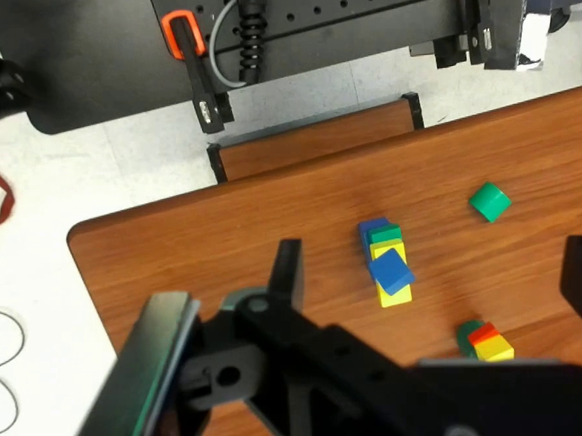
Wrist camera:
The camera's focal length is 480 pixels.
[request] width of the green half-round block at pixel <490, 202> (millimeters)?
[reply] 37mm
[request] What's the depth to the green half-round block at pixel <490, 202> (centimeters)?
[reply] 50.5cm
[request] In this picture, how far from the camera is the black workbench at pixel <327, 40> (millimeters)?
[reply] 460mm
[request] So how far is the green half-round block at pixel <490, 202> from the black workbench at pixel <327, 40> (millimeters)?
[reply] 234mm
